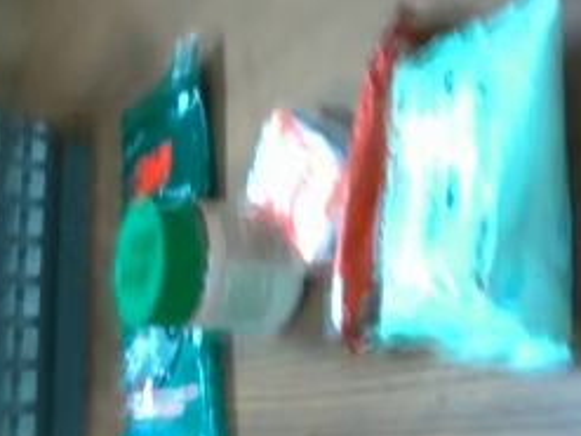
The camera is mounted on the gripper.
Question: The jar @ (210, 269) — real length? [inches] Round it.
Answer: 4 inches.

Question: With the gripper opened to 1 inch, will the jar @ (210, 269) fit between the fingers? Yes or no?
Answer: No.

